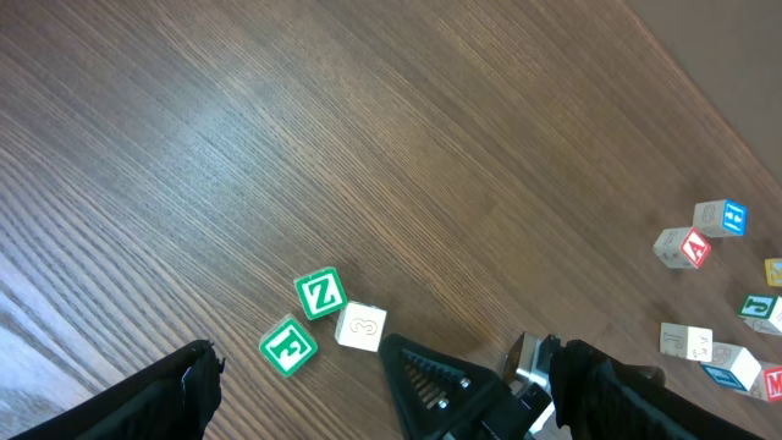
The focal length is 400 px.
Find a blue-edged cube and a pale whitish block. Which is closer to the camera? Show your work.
Blue-edged cube: pixel (721, 214), depth ≈ 38.8 cm
Pale whitish block: pixel (362, 318), depth ≈ 28.5 cm
Compare the depths: 28.5 < 38.8
Closer to the camera: pale whitish block
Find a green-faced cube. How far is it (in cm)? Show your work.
Location: (319, 286)
Edge pixels: (301, 300), (341, 285)
Size in pixels = sqrt((341 - 301)^2 + (300 - 285)^2) = 43 px
Real size ≈ 2.9 cm
Depth = focal length * real size / size in pixels = 400 * 2.9 / 43 = 27.0 cm
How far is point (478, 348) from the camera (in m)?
0.338
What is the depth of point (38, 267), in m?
0.263
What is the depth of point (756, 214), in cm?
44.1
